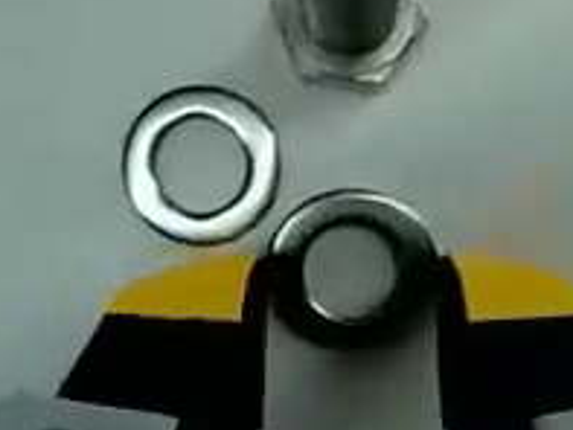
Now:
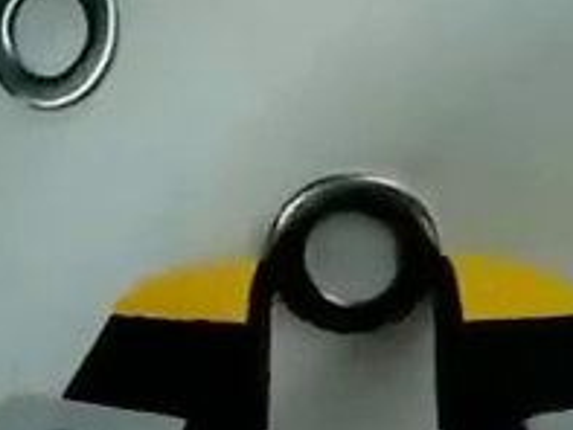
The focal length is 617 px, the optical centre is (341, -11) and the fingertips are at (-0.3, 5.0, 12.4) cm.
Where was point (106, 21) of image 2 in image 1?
[265, 167]
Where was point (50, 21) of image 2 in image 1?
[206, 156]
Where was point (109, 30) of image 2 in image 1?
[267, 176]
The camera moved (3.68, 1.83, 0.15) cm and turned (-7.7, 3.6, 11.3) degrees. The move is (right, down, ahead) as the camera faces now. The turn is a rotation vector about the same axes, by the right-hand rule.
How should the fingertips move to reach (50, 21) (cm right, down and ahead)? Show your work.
Same point in image 1: (206, 156)
Lens distortion: too large to triangulate
Depth ≈ 13.8 cm
Right of the camera ≈ -7.1 cm
Down from the camera ≈ 0.8 cm
From the fingertips = (right, down, depth) - fingertips = (-7.1, 0.8, 13.8) - (-0.3, 5.0, 12.4) = (-6.8, -4.2, 1.4) cm
Is that point where the fingertips would close? no
